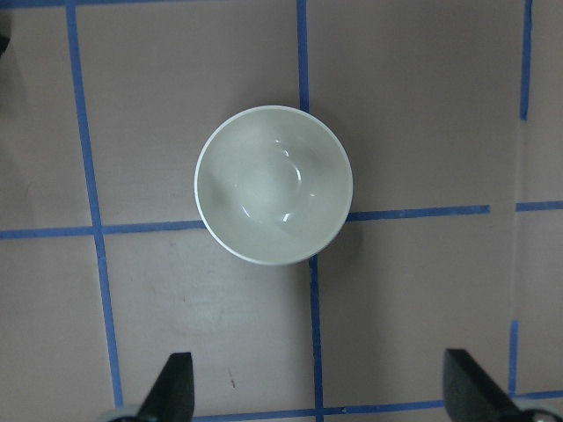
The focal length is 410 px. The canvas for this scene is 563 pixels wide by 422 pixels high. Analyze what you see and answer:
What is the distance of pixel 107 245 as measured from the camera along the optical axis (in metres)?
0.460

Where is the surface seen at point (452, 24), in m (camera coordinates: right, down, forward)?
(0.179, -0.200, 0.432)

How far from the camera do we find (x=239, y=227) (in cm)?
44.2

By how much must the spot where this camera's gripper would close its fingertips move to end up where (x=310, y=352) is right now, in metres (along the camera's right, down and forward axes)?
(0.019, 0.110, 0.329)

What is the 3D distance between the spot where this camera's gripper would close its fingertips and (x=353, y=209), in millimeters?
317

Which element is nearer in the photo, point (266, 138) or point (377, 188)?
point (266, 138)

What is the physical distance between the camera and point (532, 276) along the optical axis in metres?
0.482

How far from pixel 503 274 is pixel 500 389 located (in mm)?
415

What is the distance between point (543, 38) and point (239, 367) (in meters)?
0.504

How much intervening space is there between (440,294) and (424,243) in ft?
0.216

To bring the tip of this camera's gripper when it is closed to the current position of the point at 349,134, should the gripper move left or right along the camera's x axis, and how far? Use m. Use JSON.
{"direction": "right", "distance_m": 0.060}

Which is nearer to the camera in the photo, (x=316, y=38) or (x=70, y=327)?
(x=316, y=38)

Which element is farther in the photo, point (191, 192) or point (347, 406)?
point (347, 406)

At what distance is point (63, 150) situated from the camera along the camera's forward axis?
0.441 m

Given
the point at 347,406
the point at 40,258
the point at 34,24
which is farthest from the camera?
the point at 347,406

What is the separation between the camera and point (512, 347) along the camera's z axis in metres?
0.496

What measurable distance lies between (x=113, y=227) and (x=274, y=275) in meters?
0.188

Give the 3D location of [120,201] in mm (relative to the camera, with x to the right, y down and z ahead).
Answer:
(-182, -12, 453)

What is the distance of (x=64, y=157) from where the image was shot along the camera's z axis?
44.2cm

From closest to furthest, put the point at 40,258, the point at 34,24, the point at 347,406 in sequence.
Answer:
the point at 34,24
the point at 40,258
the point at 347,406

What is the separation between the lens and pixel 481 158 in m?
0.457

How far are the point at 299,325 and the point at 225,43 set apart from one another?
327mm

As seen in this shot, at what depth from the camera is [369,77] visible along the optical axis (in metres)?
0.439

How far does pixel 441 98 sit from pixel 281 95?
0.572ft

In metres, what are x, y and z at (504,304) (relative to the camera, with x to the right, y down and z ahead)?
(0.263, 0.110, 0.487)

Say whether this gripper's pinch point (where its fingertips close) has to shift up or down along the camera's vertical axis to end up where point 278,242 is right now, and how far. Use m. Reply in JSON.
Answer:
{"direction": "up", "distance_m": 0.026}

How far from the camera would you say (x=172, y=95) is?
1.430ft
